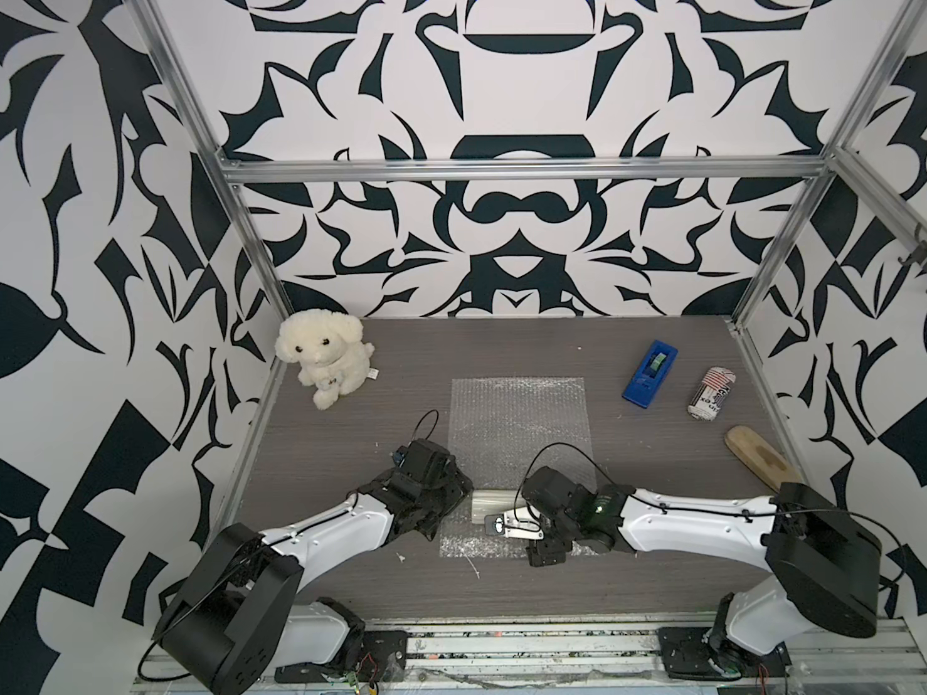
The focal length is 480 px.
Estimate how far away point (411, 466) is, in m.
0.706
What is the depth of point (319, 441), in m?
1.039
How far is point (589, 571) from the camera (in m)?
0.849
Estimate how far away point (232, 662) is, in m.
0.411
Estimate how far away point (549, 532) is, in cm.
74.0
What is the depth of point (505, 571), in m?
0.845
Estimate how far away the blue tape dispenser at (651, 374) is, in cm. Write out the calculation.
Endpoints: (634, 403), (668, 345)
Real size ≈ 15.5 cm
Size in pixels = √((668 - 634)² + (403 - 345)²) = 67 px
Depth = focal length × real size / size in pixels = 480 × 15.5 / 67 = 111.0 cm
